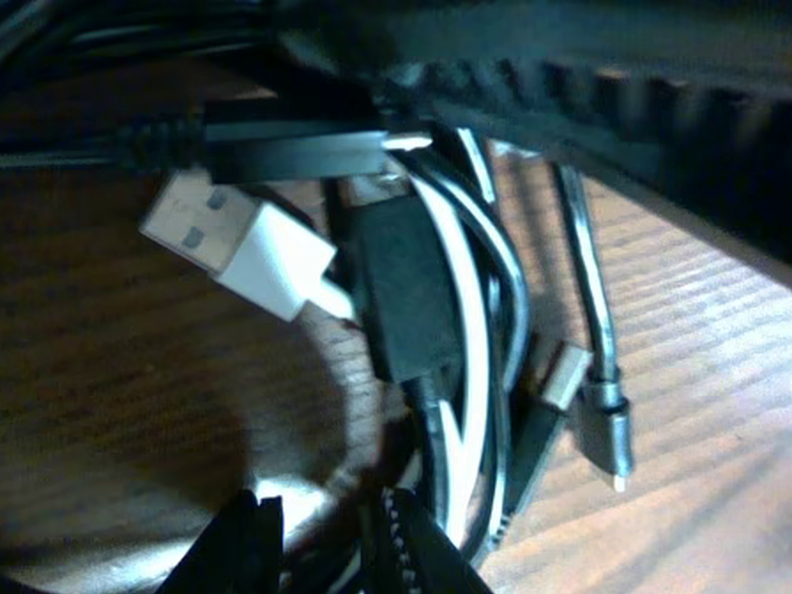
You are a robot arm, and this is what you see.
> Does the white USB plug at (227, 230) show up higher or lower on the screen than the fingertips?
The white USB plug at (227, 230) is higher in the image.
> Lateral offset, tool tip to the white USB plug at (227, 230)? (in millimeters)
Roughly 13 mm to the left.
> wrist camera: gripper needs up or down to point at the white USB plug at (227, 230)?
Up.
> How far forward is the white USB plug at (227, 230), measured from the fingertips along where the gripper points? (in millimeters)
Approximately 10 mm.
